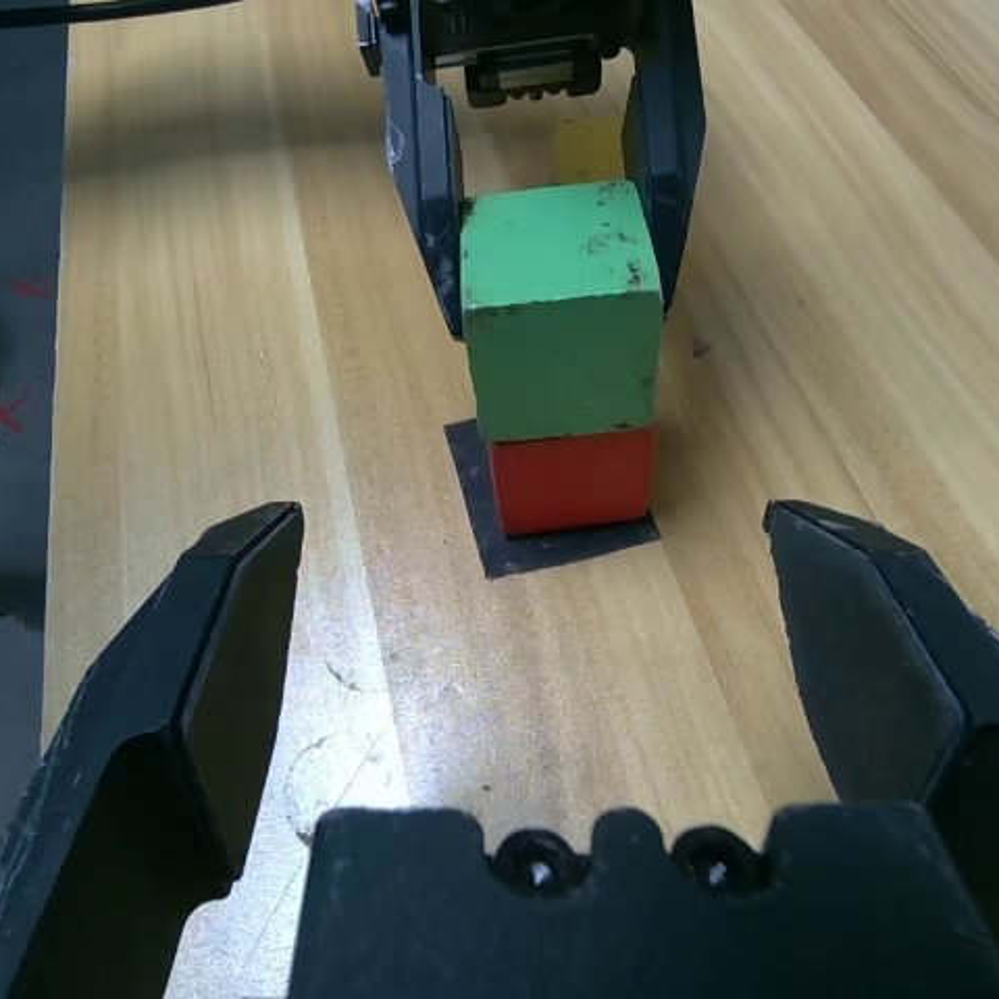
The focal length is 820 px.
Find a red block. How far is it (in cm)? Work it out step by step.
Pixel: (569, 475)
Edges: (496, 491), (655, 473)
Span in the image = √((655 − 496)² + (491 − 473)²) = 160 px
Actual span ≈ 4.0 cm
Depth = focal length × actual span / span in the image = 820 × 4.0 / 160 = 20.5 cm
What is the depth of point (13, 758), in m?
0.989
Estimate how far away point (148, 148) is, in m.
0.334
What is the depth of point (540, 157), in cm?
30.9
